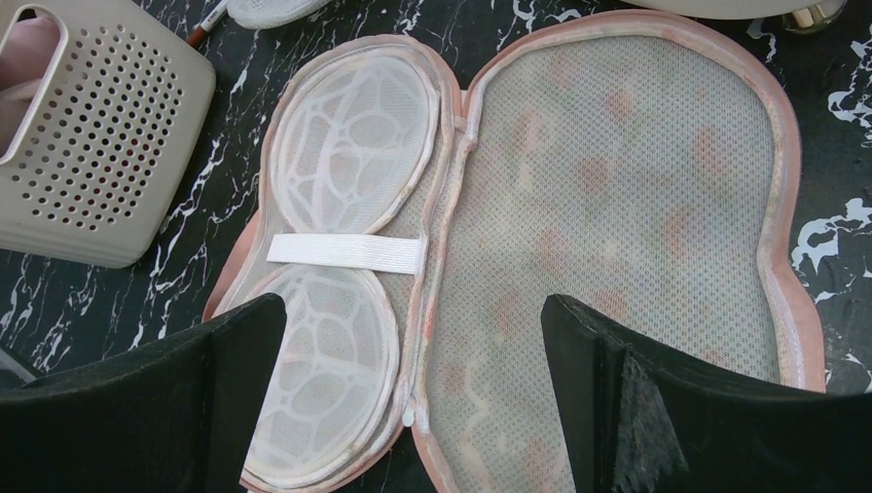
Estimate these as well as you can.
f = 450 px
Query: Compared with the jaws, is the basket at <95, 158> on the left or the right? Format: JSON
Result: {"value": "left"}
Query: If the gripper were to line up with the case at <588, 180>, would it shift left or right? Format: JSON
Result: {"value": "right"}
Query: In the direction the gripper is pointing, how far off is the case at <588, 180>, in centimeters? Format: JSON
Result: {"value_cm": 11.5}
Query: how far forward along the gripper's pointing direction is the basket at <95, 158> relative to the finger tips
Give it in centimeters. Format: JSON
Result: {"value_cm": 21.4}
